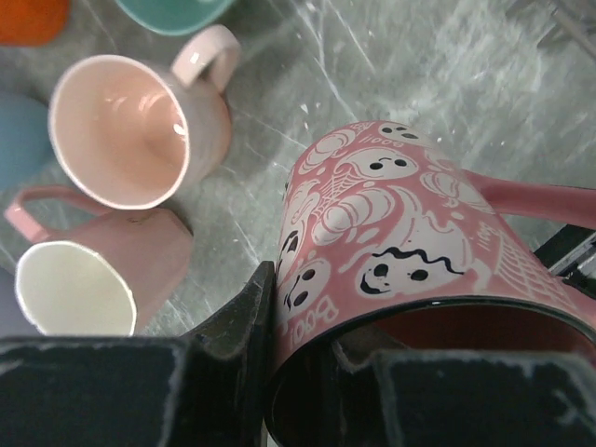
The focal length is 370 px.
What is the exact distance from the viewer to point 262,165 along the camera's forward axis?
29.3 centimetres

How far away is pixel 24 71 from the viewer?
11.66 inches

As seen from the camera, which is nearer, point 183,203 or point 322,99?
point 322,99

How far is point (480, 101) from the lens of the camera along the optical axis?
25.4cm

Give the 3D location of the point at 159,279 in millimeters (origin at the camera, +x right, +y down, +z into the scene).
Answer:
(-94, 37, 249)

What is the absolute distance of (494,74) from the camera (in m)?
0.247

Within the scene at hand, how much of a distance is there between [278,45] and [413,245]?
226mm

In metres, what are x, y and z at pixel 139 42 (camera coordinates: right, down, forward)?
(-0.120, -0.140, 0.275)

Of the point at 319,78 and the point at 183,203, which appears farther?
the point at 183,203

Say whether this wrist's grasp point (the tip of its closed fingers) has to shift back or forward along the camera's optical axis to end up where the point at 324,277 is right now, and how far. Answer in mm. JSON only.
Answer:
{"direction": "back", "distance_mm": 61}

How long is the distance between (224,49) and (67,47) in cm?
17.0

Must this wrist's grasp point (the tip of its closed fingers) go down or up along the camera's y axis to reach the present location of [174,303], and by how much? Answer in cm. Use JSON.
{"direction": "down", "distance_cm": 5.6}

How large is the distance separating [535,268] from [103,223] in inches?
9.59

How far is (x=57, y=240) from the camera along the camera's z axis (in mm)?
213

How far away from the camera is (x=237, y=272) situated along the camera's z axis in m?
0.331

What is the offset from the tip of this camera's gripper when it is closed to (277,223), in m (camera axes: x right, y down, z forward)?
(-0.018, -0.020, 0.160)

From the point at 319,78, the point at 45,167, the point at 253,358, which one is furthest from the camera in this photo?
the point at 45,167

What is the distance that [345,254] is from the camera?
90 millimetres

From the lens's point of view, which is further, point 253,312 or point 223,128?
point 223,128

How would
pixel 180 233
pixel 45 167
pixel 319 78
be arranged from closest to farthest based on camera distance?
pixel 319 78 → pixel 180 233 → pixel 45 167

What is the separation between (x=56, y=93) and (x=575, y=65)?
1.064 feet

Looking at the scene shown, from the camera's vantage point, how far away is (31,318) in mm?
235

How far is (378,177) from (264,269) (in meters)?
0.053

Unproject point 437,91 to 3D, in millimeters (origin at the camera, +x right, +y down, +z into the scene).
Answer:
(99, -95, 256)

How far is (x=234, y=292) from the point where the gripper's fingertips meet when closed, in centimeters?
20.4

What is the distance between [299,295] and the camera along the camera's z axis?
0.298ft

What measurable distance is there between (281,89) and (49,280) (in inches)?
8.28
